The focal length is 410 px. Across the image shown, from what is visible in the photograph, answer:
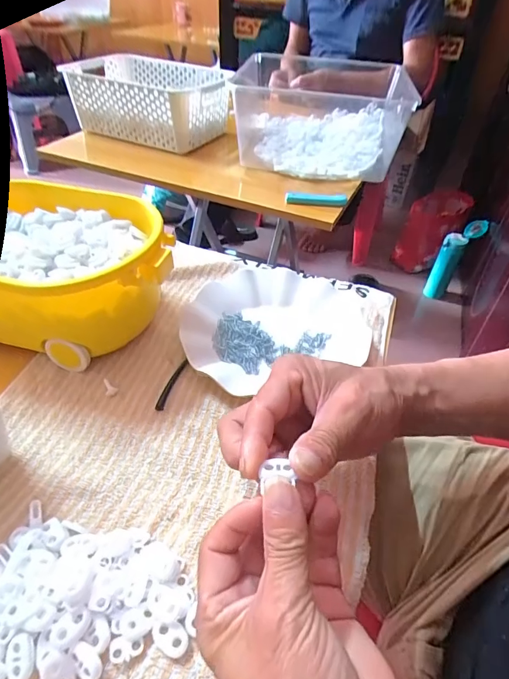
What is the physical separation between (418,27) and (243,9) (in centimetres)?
62.1

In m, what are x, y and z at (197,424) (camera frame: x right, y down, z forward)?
(-0.048, 0.071, 0.342)

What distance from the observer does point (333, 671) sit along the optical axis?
0.539ft

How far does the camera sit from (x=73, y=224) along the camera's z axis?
406mm

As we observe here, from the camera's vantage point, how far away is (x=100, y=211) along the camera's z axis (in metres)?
0.42

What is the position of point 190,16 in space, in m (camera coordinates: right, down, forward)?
(-0.335, -1.690, 2.124)

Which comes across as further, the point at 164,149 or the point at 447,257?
the point at 447,257

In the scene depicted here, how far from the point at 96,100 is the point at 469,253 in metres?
1.09

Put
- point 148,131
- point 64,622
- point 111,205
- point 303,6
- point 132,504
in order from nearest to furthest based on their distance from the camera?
point 64,622
point 132,504
point 111,205
point 148,131
point 303,6

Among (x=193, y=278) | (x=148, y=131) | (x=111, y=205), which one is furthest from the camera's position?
(x=148, y=131)

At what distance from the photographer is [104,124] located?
821mm

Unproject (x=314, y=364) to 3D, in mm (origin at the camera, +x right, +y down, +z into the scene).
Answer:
(39, 16, 262)

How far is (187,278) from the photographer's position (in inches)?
19.19

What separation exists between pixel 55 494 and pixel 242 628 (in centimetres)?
17.5

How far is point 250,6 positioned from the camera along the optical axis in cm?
142.9

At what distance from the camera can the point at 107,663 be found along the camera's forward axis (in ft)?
0.74

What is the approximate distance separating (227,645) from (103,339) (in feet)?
0.84

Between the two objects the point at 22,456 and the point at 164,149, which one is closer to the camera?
the point at 22,456

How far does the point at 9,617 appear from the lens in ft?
0.75

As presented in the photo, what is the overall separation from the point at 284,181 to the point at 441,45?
101.6cm

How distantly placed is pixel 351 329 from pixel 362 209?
1000mm

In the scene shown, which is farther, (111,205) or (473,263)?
(473,263)

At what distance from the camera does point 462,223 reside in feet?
4.51
